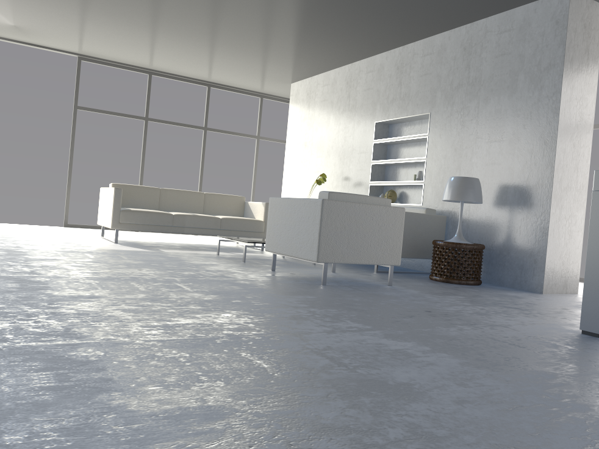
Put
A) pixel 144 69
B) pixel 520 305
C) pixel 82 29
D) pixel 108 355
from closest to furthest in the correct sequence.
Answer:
pixel 108 355
pixel 520 305
pixel 82 29
pixel 144 69

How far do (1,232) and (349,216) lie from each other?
165 inches

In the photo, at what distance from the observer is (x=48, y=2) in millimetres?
5744

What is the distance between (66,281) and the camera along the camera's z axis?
2918mm

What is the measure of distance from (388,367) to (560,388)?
20.7 inches

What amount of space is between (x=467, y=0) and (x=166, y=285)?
3.66m

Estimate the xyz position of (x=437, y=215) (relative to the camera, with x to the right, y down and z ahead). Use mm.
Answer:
(1358, -93, 5321)

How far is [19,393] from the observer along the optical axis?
48.9 inches

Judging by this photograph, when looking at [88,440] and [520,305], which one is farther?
[520,305]

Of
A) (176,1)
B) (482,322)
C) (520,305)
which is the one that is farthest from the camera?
(176,1)

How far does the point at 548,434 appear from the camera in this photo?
1283 millimetres

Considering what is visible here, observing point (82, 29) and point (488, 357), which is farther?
point (82, 29)

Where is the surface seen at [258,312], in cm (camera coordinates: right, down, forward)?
(-19, 41, 252)

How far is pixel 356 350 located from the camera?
195cm

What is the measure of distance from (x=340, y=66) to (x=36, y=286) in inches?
214

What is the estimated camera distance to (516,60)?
190 inches

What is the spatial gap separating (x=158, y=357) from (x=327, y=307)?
1332 mm

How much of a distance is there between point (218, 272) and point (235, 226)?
250cm

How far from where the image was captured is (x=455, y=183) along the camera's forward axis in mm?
4701

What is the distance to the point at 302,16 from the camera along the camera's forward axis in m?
5.52

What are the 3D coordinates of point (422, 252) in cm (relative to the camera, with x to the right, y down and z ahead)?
(119, 27, 523)

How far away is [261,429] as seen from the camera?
117 centimetres

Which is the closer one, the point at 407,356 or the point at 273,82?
the point at 407,356
